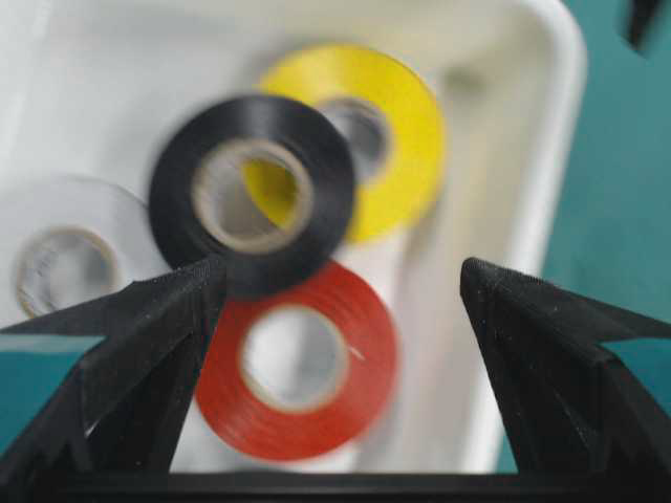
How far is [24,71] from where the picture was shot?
25.9cm

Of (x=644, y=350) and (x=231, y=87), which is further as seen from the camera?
(x=231, y=87)

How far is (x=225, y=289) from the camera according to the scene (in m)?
0.17

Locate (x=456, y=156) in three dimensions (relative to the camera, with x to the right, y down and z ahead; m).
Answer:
(0.051, -0.035, 0.258)

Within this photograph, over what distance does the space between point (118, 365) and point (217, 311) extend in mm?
58

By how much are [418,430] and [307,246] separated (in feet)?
0.28

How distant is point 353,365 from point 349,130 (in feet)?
0.28

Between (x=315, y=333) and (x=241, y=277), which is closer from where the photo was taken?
(x=241, y=277)

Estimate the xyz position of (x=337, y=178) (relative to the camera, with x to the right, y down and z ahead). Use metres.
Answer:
(0.004, -0.022, 0.218)

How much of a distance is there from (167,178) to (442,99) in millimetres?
112

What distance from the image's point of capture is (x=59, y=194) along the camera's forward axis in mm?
237

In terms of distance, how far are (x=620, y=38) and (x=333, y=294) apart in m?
0.15

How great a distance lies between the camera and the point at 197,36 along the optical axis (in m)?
0.26

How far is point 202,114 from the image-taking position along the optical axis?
0.22 meters

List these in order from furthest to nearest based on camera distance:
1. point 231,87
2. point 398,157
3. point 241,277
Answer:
point 231,87
point 398,157
point 241,277

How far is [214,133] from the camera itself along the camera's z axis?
0.715 ft

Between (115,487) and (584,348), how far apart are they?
0.07 meters

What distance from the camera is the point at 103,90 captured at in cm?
25.9

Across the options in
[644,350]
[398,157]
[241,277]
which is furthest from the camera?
[398,157]

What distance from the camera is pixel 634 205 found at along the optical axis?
0.851 feet

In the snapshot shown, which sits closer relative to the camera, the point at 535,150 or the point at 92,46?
the point at 535,150

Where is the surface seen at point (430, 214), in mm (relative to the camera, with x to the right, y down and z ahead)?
(41, -13, 256)

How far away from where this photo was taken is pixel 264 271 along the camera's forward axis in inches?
8.48
